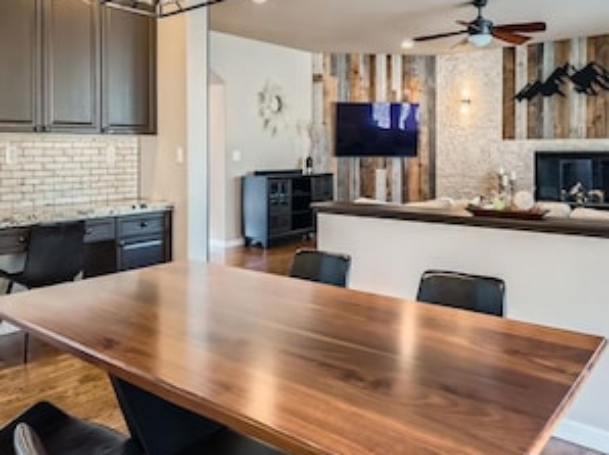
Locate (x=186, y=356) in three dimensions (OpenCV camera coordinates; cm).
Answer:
(-28, 30, 144)

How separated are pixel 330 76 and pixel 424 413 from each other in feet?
25.0

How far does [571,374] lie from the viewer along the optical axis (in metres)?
1.30

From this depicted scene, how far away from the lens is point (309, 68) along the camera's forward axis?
26.7 ft

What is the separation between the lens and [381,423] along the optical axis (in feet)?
3.57

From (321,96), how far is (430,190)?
7.04ft

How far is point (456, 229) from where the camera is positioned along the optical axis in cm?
280

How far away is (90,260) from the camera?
3785 millimetres

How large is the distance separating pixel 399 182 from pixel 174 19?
5.07 m

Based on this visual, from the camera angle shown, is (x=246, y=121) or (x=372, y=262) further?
(x=246, y=121)

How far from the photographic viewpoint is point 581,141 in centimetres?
700

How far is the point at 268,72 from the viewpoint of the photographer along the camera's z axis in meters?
7.55

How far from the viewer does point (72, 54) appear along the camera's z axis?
3.94 metres

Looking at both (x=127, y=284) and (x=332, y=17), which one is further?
(x=332, y=17)

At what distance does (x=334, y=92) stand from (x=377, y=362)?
287 inches

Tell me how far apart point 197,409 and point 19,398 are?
230 cm

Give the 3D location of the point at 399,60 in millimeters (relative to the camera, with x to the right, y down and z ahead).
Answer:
(1434, -2540, 8302)

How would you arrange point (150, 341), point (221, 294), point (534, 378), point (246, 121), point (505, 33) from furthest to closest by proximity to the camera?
point (246, 121) → point (505, 33) → point (221, 294) → point (150, 341) → point (534, 378)

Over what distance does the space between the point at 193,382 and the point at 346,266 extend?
129 centimetres

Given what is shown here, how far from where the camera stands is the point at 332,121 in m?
8.33

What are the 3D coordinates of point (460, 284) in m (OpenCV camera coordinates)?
(0.58, 0.20, 2.14)

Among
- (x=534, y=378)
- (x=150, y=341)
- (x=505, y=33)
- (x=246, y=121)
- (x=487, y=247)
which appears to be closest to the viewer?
(x=534, y=378)

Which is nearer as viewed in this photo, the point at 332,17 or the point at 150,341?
the point at 150,341
